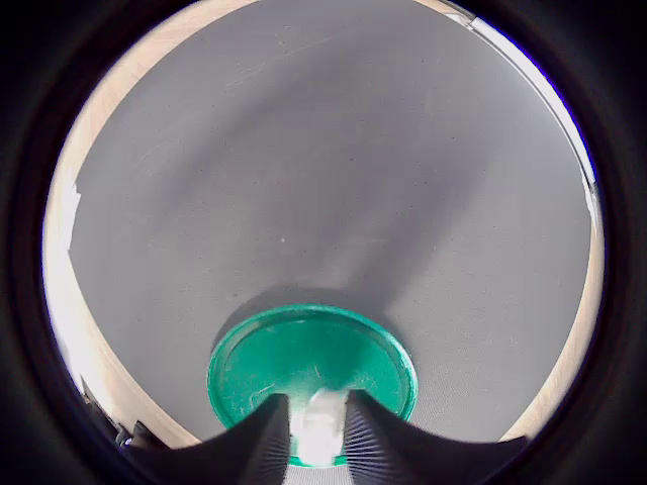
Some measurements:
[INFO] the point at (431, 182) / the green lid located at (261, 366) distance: 9.9cm
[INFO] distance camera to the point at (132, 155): 10.0cm
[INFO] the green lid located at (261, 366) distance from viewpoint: 9.9cm
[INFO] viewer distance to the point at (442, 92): 10.9cm
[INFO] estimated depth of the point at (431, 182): 10.6cm
